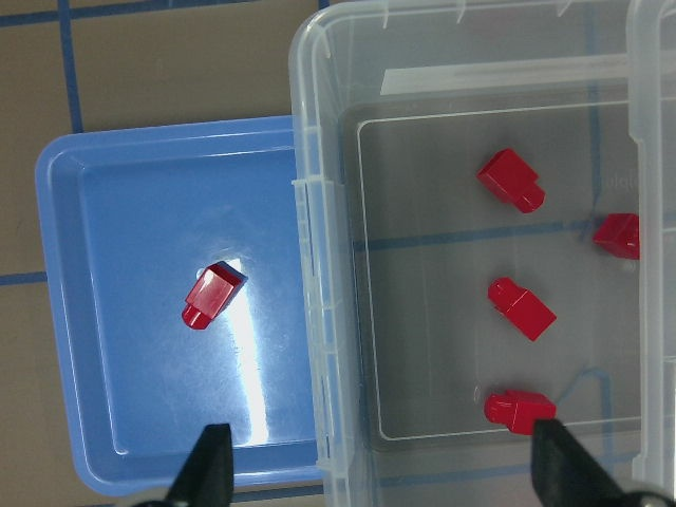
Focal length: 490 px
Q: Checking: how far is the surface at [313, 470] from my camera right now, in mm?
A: 460 mm
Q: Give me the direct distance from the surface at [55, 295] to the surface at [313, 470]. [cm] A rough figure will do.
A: 28 cm
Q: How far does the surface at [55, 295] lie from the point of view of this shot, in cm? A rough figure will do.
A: 44 cm
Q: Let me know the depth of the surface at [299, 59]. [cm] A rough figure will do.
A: 29 cm
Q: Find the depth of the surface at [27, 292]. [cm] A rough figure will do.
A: 47 cm
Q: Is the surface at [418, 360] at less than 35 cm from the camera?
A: no
